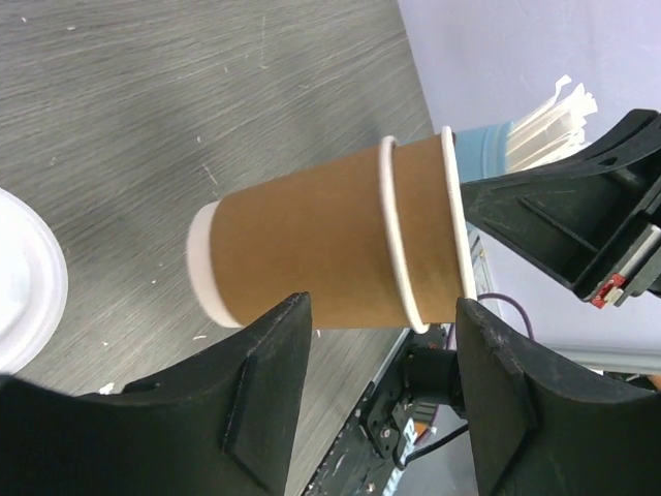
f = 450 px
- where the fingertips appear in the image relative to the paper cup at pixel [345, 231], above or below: below
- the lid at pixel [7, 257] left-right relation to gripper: left
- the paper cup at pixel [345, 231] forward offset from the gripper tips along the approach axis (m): 0.028
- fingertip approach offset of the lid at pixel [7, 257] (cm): 4.2
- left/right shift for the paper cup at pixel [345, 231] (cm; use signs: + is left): +1.3
